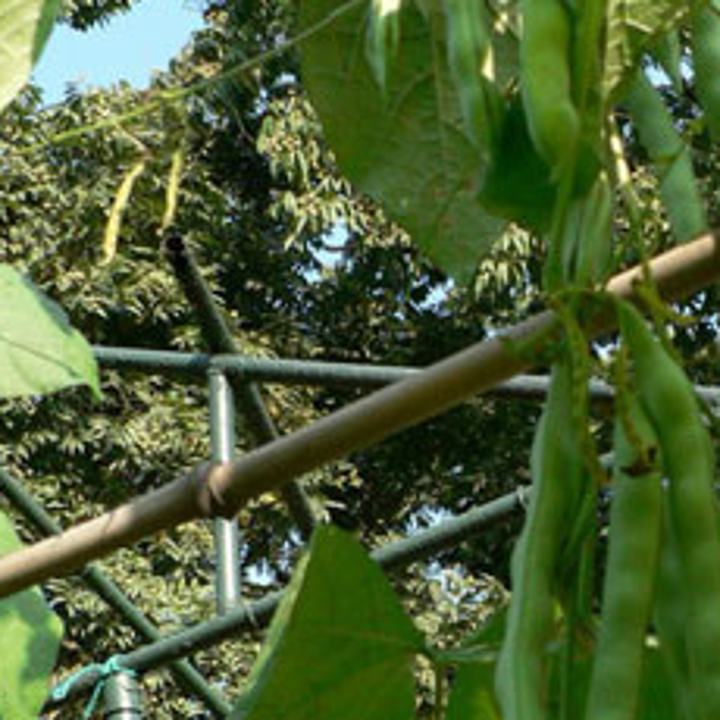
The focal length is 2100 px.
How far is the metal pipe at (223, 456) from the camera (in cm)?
278.5
